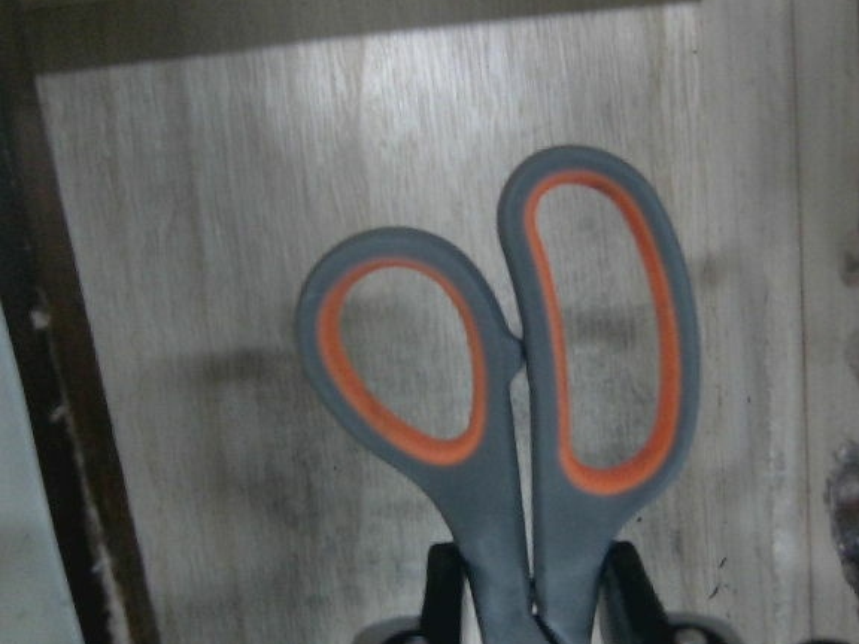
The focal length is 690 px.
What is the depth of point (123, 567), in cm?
13.9
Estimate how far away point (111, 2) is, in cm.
19.5
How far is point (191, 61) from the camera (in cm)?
19.8
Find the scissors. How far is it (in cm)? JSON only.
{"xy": [534, 620], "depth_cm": 14.3}
